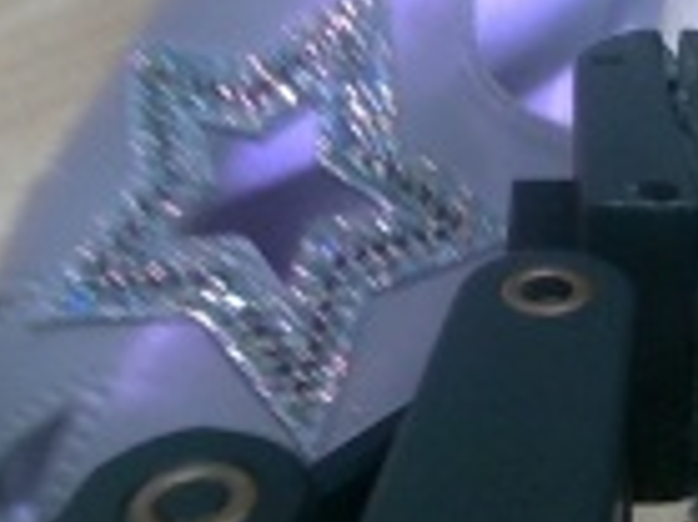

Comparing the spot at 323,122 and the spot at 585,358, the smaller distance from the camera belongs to the spot at 585,358.
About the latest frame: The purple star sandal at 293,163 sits 5.0 inches from the camera.
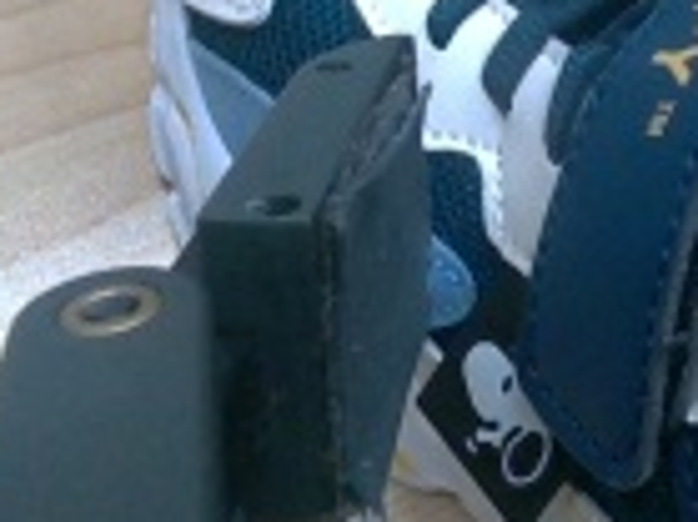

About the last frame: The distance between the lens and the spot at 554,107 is 5.0 inches.
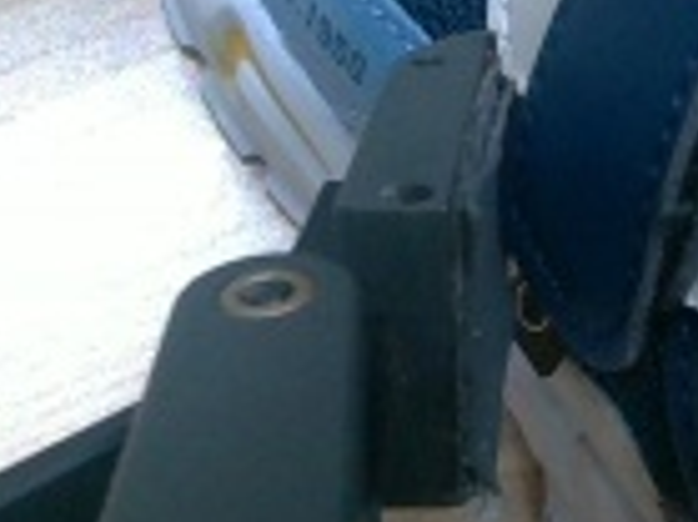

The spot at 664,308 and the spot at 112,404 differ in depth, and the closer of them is the spot at 664,308.
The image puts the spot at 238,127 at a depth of 6.2 inches.
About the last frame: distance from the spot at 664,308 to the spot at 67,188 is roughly 3.8 inches
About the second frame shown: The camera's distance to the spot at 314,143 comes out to 3.5 inches.
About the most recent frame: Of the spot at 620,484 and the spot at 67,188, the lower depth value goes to the spot at 620,484.
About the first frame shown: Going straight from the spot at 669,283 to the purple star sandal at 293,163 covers 2.3 inches.
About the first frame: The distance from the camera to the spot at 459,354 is 2.8 inches.
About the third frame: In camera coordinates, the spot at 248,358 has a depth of 2.8 inches.
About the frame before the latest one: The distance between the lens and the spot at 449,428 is 5.3 inches.
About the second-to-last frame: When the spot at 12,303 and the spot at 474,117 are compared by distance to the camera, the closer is the spot at 474,117.
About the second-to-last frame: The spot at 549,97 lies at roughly 5.1 inches from the camera.
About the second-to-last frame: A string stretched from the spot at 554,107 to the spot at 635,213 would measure 1.1 inches.
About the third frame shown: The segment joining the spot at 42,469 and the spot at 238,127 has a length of 3.4 inches.
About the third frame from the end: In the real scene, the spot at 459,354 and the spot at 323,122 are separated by 2.3 inches, point to point.
